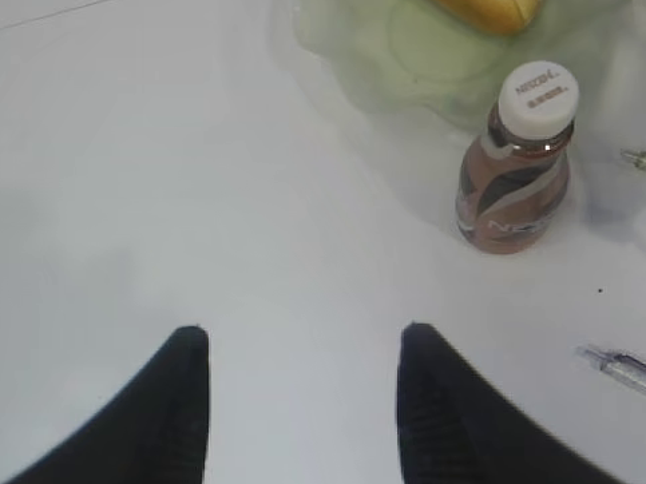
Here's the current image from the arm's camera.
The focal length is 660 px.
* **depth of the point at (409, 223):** 17.6 in
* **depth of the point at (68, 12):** 21.4 in
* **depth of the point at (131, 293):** 18.0 in
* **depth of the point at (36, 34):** 21.3 in
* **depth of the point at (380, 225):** 17.7 in
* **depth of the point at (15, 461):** 17.1 in
